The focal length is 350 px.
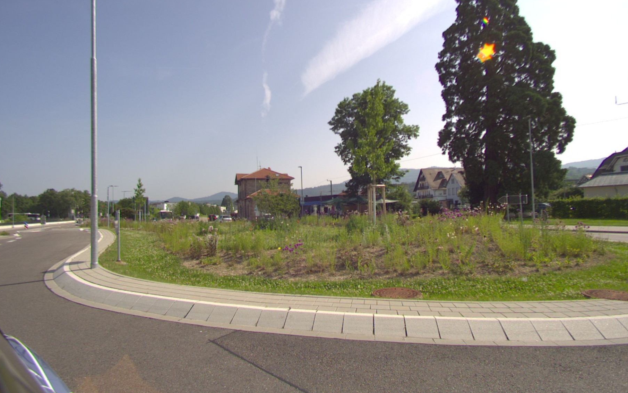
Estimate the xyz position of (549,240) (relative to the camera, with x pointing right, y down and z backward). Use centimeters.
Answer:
(594, 107, -879)

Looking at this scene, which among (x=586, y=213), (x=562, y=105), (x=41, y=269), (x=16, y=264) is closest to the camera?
(x=41, y=269)

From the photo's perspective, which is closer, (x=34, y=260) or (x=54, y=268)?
(x=54, y=268)

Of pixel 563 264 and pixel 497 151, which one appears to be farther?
pixel 497 151

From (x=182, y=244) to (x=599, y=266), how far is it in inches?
464

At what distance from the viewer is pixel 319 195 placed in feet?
133

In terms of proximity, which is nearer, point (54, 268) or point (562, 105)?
point (54, 268)

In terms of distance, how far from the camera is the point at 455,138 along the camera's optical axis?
37960 millimetres

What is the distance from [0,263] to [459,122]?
43310 millimetres

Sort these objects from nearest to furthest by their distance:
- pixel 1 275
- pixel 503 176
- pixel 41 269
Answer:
pixel 1 275 < pixel 41 269 < pixel 503 176

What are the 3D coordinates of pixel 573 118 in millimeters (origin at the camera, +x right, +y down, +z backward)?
(25442, -7483, -34090)

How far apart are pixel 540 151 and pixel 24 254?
126 ft

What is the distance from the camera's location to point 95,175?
24.9 feet

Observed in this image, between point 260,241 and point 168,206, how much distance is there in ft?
134

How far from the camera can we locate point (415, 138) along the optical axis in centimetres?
4248

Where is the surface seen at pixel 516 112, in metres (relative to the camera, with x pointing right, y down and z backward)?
(19.85, -7.99, -34.00)

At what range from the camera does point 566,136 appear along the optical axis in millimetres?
34324

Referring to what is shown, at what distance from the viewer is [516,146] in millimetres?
34514

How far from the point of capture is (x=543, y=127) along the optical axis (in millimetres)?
35069

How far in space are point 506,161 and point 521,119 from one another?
5560mm

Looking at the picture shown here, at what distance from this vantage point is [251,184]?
70624mm

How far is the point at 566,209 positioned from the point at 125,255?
36.1 metres

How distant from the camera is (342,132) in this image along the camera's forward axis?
139ft
